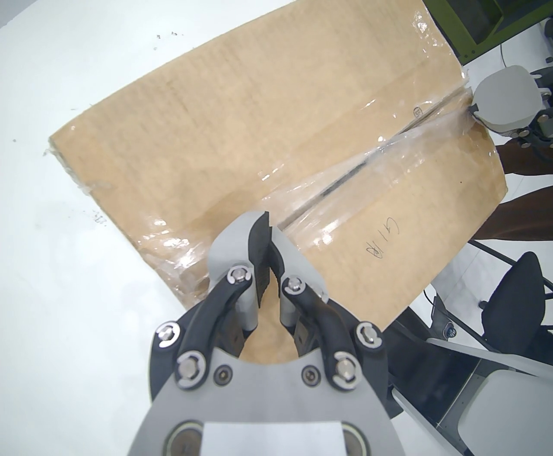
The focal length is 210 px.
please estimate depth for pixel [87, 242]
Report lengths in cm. I'd estimate 24.9 centimetres.
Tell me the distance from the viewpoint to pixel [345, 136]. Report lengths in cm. I'd say 15.9 centimetres.
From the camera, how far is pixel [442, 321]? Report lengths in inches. It's roughly 29.5 inches from the lens.
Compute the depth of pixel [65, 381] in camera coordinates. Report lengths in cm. The depth is 24.4 centimetres.
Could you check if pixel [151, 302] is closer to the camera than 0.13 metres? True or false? false
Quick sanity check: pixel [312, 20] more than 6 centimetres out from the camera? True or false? true
